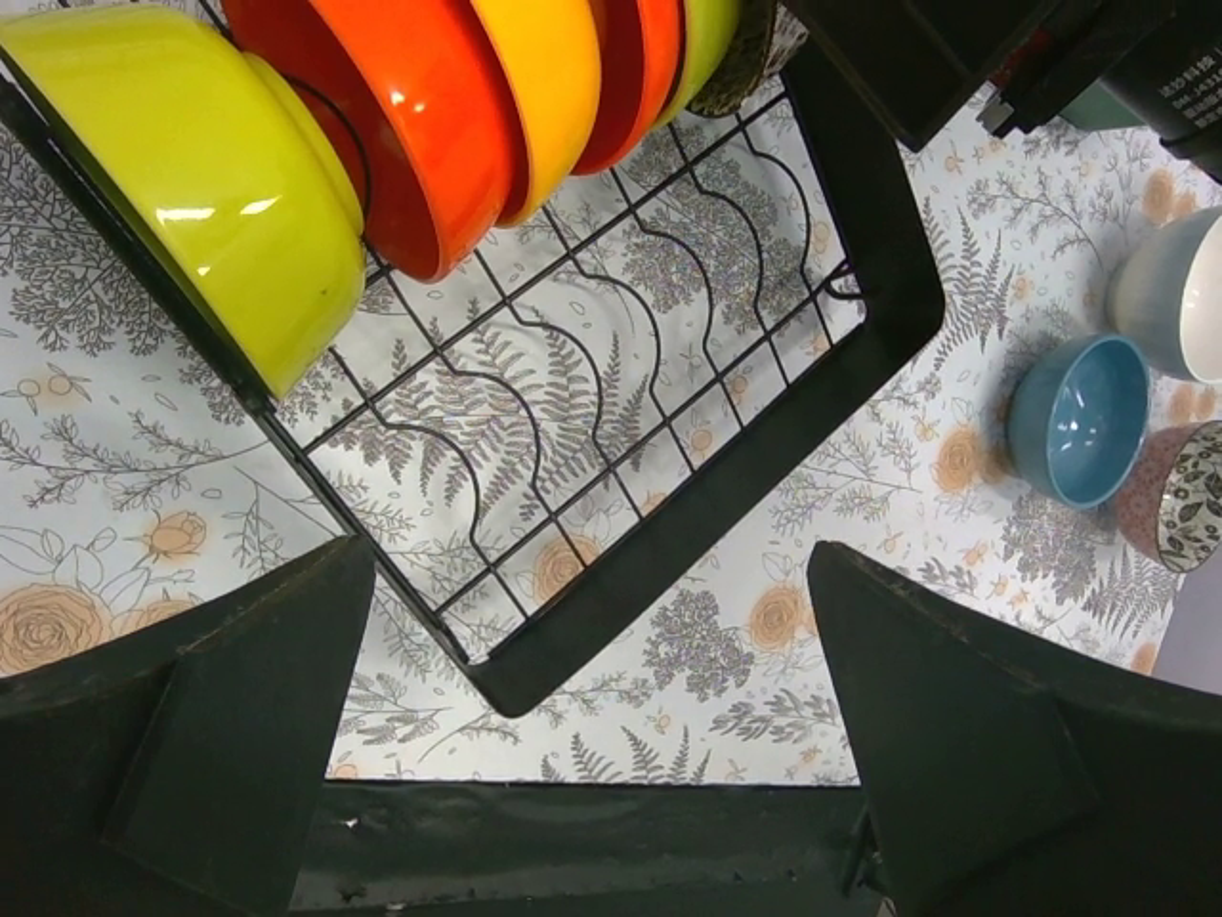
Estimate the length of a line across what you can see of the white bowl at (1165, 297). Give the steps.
Physical span ≈ 9.7 cm
Opposite edges: (1164, 226), (1164, 371)
Span in the image = 371 - 226 = 145 px
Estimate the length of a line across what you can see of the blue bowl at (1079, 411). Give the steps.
Physical span ≈ 11.5 cm
Opposite edges: (1052, 498), (1106, 335)
Span in the image = sqrt((1106 - 1052)^2 + (498 - 335)^2) = 172 px
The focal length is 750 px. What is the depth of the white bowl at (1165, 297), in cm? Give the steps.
Distance = focal length * physical span / span in the image = 750 * 9.7 / 145 = 50.2 cm
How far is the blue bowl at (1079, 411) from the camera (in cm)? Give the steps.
Distance = focal length * physical span / span in the image = 750 * 11.5 / 172 = 50.1 cm
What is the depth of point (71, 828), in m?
0.066
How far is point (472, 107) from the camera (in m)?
0.200
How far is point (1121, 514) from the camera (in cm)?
55.6
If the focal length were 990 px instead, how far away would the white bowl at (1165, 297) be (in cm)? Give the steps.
Distance = focal length * physical span / span in the image = 990 * 9.7 / 145 = 66.2 cm
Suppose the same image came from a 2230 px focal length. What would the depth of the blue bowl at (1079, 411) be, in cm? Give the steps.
Distance = focal length * physical span / span in the image = 2230 * 11.5 / 172 = 149.1 cm
